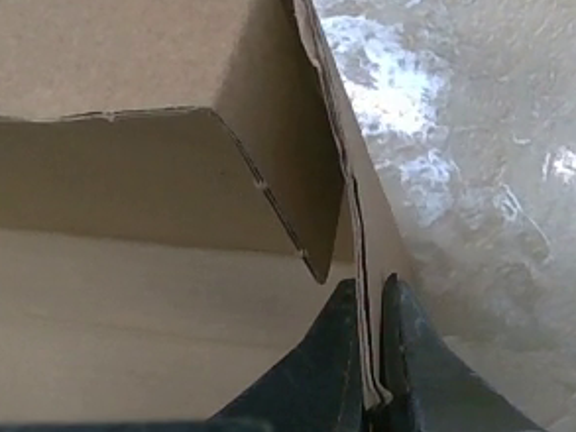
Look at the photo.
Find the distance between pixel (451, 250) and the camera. 21.8 cm from the camera.
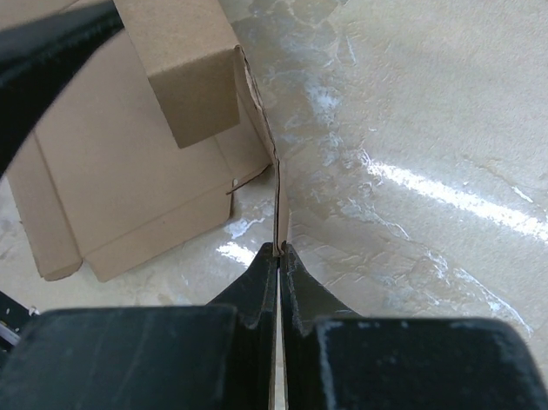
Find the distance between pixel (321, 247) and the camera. 22.0 cm from the camera.
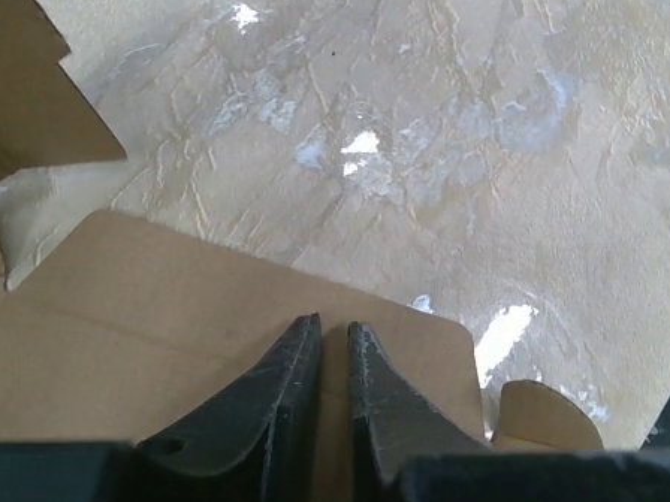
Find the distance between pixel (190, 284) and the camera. 15.5 cm from the camera.
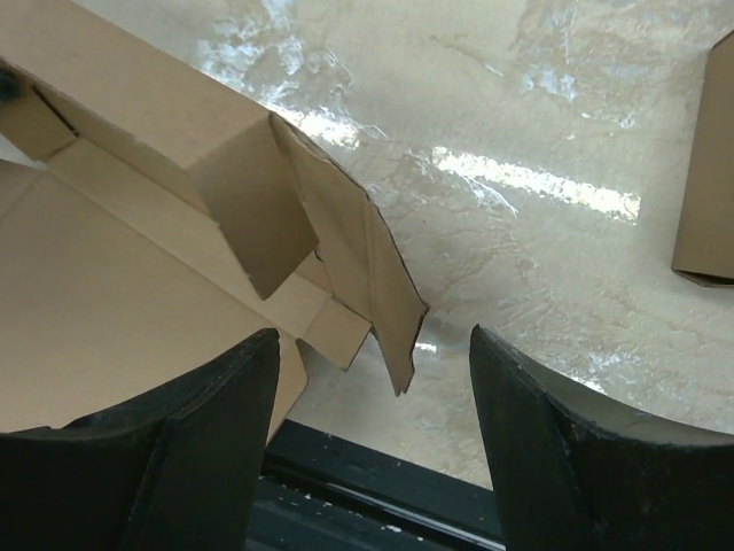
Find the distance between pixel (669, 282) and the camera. 23.2 cm from the camera.
